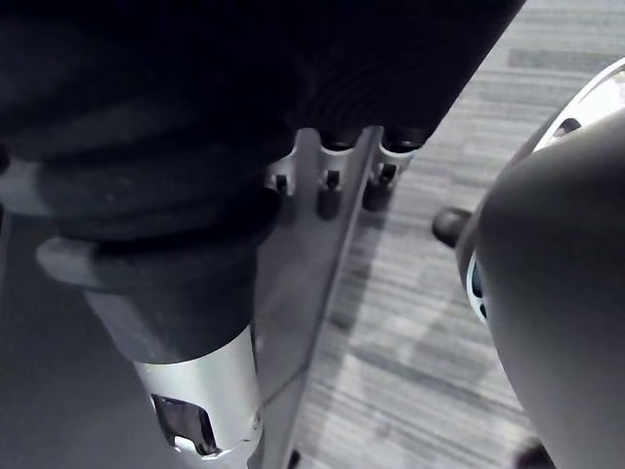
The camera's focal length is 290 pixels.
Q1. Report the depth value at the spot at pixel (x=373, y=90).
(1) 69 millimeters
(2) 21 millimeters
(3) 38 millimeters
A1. (1)

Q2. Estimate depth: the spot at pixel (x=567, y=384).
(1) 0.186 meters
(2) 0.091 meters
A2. (2)

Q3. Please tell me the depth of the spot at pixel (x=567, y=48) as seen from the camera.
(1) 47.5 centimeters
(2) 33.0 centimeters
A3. (1)

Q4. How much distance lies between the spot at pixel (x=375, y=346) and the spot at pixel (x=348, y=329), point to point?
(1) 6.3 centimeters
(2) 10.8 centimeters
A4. (1)

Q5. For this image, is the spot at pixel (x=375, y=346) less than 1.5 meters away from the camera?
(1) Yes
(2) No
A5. (1)

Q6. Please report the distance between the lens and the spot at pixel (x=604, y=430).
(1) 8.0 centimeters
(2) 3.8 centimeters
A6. (1)

